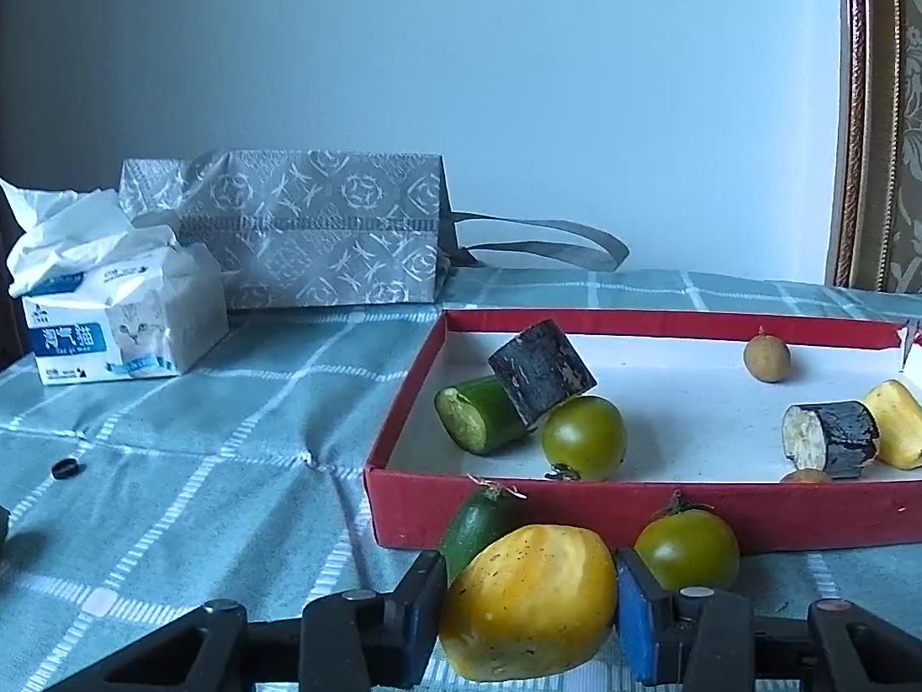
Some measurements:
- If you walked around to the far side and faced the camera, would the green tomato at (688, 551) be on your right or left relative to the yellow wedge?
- Right
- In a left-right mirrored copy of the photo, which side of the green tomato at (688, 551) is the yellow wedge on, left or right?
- Left
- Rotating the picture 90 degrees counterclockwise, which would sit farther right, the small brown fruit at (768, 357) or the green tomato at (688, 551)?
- The green tomato
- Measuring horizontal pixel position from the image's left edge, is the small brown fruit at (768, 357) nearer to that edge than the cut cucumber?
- No
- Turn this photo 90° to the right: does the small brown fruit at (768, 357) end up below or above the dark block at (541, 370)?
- Below
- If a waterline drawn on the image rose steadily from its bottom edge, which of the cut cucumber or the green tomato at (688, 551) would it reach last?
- The cut cucumber
